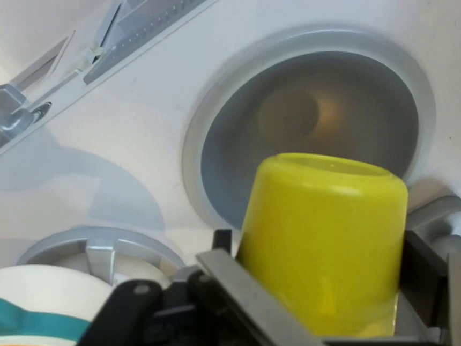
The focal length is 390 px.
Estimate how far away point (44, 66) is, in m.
0.502
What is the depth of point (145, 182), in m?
0.245
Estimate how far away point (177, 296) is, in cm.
11.5
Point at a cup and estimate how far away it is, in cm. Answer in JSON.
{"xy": [325, 236], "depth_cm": 11.9}
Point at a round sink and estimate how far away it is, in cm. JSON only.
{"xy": [364, 102], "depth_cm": 24.4}
